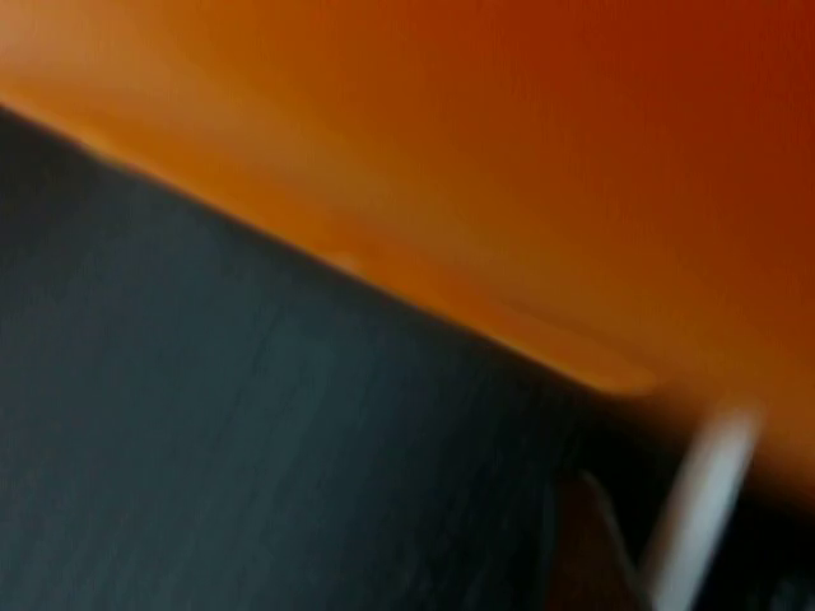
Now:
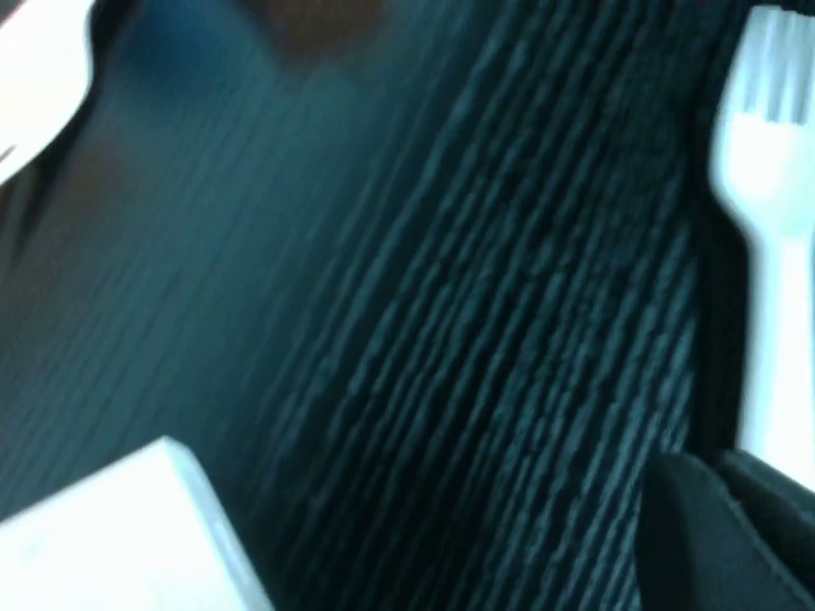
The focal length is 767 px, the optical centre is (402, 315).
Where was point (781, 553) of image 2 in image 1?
on the gripper
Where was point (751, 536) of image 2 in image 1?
on the gripper
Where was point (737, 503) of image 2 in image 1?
on the gripper
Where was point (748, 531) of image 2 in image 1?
on the gripper
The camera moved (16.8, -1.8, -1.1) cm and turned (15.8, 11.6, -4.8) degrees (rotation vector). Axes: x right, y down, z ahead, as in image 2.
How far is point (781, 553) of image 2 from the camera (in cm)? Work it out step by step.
Same point in image 1: it moves with the camera, so can't triangulate
Estimated depth ~ 8.9 cm
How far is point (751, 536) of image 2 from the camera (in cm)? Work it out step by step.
Same point in image 1: it moves with the camera, so can't triangulate
Estimated depth ~ 8.6 cm
